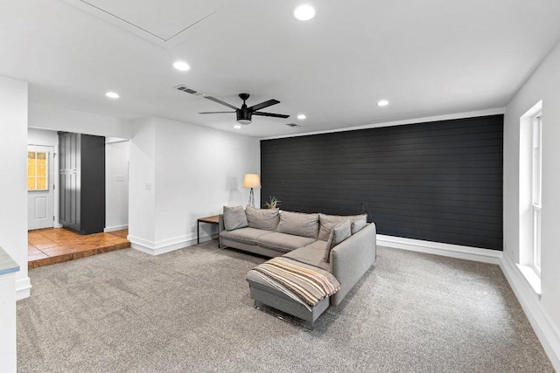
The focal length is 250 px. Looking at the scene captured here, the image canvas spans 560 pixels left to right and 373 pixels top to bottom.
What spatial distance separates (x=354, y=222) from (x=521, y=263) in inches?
81.1

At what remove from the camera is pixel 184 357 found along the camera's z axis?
2041 millimetres

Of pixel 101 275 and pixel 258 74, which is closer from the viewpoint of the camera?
pixel 258 74

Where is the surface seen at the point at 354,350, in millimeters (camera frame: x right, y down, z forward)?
(635, 1397, 2131)

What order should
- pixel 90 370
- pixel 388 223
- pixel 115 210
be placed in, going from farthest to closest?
pixel 115 210 → pixel 388 223 → pixel 90 370

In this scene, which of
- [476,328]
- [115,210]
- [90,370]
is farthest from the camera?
[115,210]

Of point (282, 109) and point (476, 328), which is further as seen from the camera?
point (282, 109)

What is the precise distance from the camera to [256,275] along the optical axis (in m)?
2.73

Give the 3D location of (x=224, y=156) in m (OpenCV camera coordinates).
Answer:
(-1.37, -0.73, 6.18)

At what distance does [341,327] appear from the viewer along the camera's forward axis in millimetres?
2469

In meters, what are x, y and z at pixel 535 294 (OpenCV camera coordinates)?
(2.54, 1.08, 2.49)

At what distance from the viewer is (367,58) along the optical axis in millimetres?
2447

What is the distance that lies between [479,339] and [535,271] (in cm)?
144

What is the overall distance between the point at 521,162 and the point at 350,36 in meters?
2.87

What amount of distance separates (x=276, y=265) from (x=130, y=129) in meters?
4.29

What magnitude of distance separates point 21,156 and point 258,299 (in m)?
3.37

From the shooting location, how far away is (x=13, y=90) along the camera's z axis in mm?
2955

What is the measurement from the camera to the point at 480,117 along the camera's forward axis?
433cm

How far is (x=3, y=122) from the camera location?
2930mm

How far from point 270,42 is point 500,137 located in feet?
14.1

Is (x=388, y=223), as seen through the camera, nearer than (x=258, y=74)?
No

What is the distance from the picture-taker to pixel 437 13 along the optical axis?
5.83ft

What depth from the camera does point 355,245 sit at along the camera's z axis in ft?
10.4
